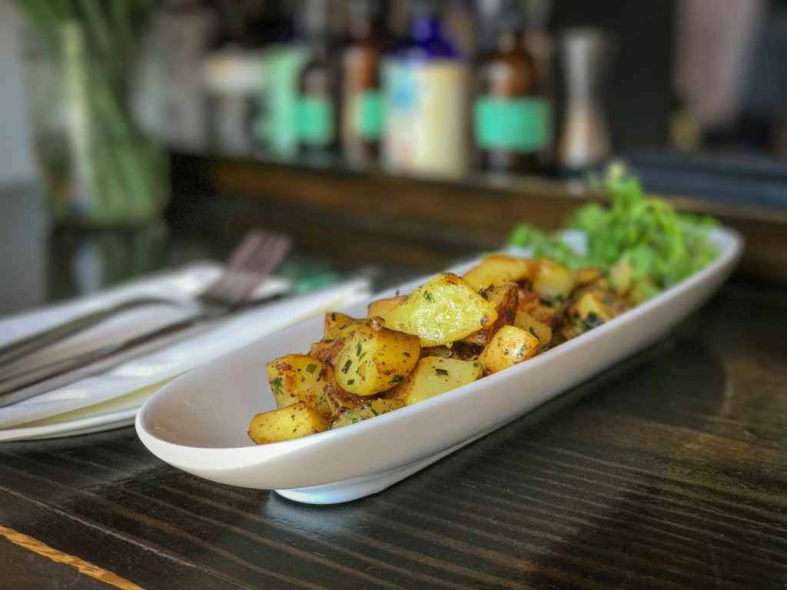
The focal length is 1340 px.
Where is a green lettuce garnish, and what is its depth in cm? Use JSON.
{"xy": [630, 234], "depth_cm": 68.4}
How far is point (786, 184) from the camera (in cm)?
87.2
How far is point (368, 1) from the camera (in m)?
1.051
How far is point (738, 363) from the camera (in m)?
0.653
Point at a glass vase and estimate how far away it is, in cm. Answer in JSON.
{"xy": [90, 135], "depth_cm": 96.6}
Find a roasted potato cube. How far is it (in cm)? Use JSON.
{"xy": [443, 312], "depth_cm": 51.9}
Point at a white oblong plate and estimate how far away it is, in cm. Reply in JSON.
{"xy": [396, 436], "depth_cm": 47.6}
